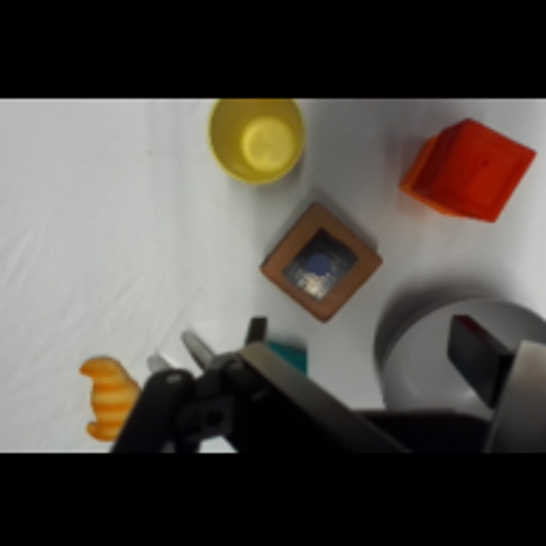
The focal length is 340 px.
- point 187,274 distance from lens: 39 cm
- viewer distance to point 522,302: 36 cm
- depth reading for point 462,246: 35 cm
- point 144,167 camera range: 37 cm
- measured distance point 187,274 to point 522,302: 37 cm
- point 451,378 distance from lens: 37 cm
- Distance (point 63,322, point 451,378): 46 cm
